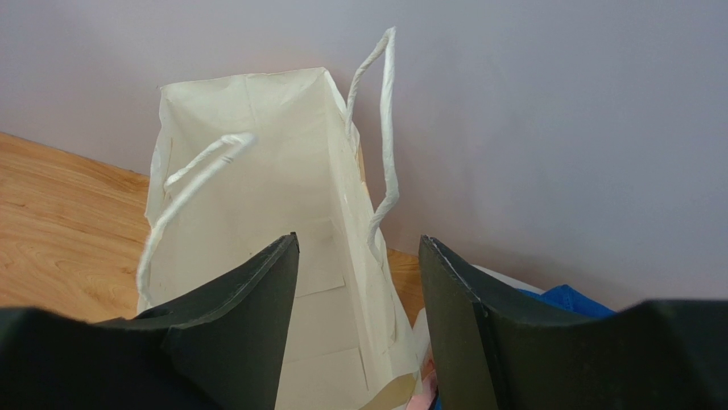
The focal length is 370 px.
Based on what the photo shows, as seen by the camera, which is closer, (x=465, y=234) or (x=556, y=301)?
(x=556, y=301)

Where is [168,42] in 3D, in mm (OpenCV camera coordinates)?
(-153, -129, 292)

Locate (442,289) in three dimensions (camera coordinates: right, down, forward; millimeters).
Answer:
(24, 25, 108)

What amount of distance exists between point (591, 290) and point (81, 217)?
645 mm

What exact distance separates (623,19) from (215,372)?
238 millimetres

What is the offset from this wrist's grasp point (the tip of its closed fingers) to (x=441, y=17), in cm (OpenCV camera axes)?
(4.9, -12.6, 6.4)

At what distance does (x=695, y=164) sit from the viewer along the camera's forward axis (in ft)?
0.80

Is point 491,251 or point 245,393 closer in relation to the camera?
point 245,393

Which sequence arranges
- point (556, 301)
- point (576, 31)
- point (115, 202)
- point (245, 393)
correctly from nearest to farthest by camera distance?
point (245, 393)
point (576, 31)
point (556, 301)
point (115, 202)

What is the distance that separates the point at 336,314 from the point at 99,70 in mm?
353

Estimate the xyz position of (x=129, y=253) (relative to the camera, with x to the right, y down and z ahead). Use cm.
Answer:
(-29.3, 6.4, 46.5)

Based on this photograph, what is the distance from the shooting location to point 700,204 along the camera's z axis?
26.7 cm

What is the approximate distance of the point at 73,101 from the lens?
41.3cm

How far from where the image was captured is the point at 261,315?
0.321 feet

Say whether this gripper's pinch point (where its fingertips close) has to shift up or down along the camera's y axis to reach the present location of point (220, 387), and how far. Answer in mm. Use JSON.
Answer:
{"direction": "down", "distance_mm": 18}

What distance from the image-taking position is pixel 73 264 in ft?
1.49

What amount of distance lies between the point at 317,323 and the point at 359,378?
3.00 inches

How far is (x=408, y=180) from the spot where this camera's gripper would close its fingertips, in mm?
210

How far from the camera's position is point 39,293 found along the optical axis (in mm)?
434

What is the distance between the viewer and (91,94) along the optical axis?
15.34 inches

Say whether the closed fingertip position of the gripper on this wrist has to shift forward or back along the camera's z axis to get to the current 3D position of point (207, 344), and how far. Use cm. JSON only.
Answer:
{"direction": "back", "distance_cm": 8.5}

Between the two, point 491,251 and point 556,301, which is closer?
point 556,301

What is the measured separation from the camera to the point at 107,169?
52.9 centimetres

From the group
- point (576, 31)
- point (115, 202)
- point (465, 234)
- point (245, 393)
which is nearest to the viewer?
point (245, 393)

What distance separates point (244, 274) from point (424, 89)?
201 millimetres

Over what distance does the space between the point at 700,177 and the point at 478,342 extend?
0.28 meters

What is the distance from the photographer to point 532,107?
245 mm
